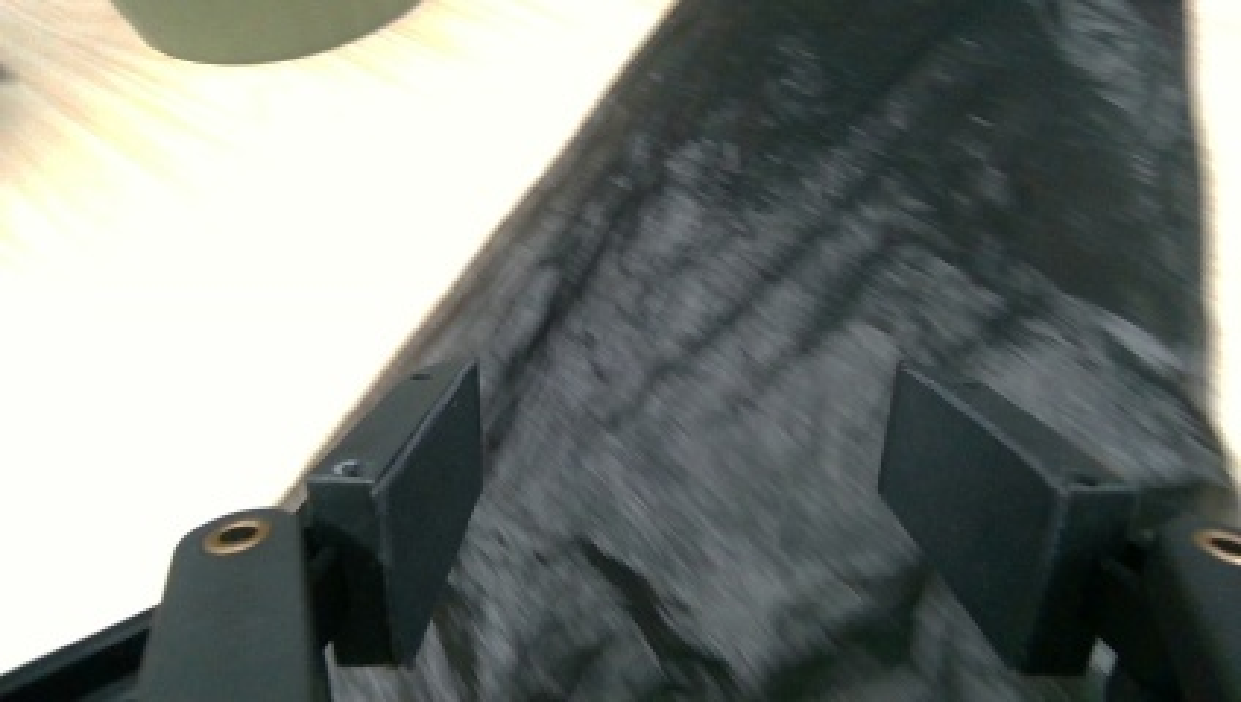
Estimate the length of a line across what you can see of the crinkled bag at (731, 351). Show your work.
Real size ~ 23.9 cm
Endpoints: (417, 351), (1204, 351)
Size in pixels = 1204 - 417 = 787 px
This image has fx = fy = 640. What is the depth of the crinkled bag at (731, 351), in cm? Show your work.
Distance = focal length * real size / size in pixels = 640 * 23.9 / 787 = 19.4 cm
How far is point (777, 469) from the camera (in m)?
0.18
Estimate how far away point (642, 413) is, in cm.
18.8
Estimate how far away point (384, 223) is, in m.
0.24
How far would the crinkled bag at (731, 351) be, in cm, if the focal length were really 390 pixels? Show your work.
Distance = focal length * real size / size in pixels = 390 * 23.9 / 787 = 11.8 cm
